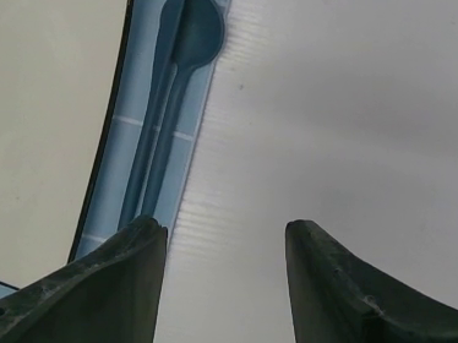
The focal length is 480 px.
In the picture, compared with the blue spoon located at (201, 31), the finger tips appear lower.
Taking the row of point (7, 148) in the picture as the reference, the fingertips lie below it.
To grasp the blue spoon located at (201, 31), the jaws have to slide left.
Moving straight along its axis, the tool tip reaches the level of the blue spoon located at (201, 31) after 6.1 inches.
